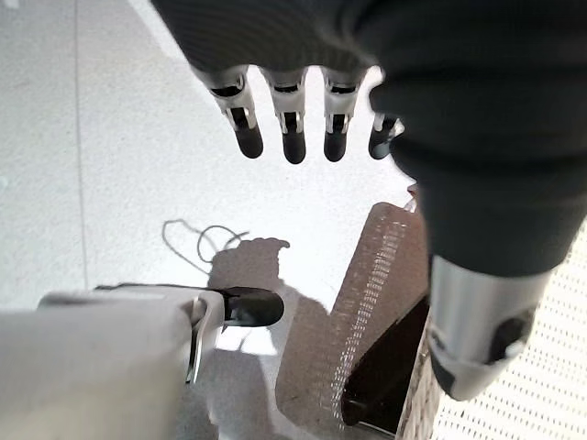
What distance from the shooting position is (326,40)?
0.234 feet

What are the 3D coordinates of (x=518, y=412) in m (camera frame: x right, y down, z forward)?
(0.206, 0.166, 0.270)

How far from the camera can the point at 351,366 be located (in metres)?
0.52

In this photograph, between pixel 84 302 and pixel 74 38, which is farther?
pixel 74 38

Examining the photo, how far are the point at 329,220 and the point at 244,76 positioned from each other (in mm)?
467

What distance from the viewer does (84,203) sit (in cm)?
49.9

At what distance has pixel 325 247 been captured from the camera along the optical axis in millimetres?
563

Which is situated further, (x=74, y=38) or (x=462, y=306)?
(x=74, y=38)

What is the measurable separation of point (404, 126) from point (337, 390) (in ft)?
1.78

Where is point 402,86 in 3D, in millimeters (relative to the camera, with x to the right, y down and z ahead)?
(20, -29, 56)

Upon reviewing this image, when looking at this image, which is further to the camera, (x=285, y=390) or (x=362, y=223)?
(x=362, y=223)

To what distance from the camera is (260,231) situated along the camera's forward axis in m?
0.55

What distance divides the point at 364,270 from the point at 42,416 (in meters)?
0.51

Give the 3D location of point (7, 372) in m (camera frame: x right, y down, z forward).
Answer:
(-0.112, 0.052, 0.108)

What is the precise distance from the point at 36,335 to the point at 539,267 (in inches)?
7.27

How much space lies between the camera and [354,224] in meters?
0.58

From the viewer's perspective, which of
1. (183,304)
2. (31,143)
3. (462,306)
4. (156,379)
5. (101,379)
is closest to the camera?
(462,306)

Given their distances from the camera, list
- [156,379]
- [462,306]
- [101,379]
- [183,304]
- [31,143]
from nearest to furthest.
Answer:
1. [462,306]
2. [101,379]
3. [156,379]
4. [183,304]
5. [31,143]

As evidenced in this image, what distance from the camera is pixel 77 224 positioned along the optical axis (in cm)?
49.1

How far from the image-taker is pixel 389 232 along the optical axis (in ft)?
1.94

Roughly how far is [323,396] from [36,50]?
83.0 centimetres

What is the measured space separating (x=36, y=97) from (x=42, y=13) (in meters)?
0.19

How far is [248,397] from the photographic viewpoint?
0.49m
